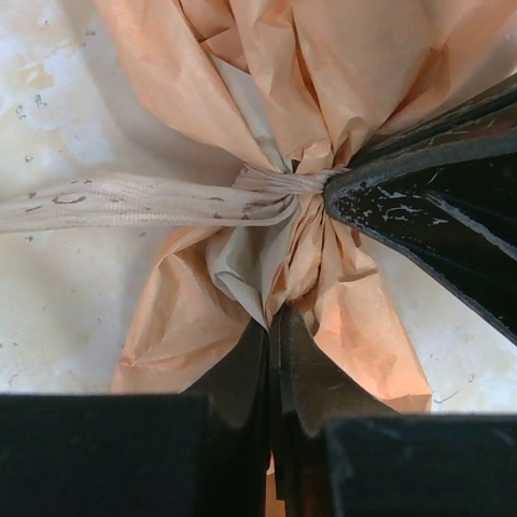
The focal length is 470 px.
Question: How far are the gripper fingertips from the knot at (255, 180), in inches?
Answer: That's about 1.8 in.

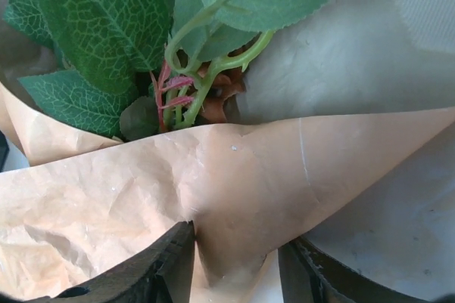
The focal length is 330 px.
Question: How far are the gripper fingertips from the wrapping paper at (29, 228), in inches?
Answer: That's about 4.4 in.

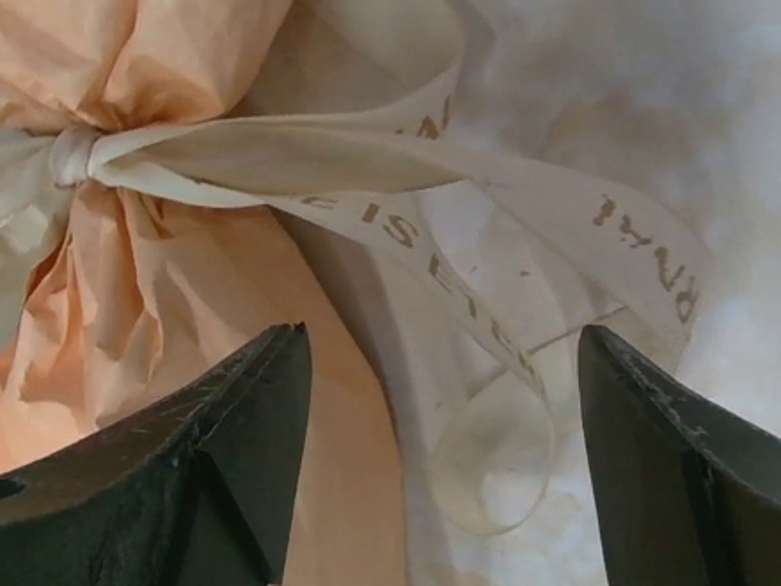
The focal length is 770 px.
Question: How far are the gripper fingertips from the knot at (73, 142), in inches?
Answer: That's about 3.3 in.

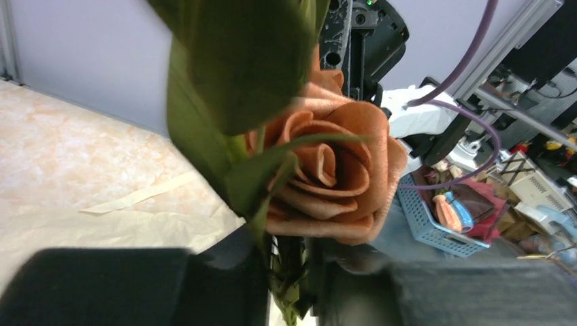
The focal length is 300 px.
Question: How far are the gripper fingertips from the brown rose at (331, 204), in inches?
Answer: That's about 2.8 in.

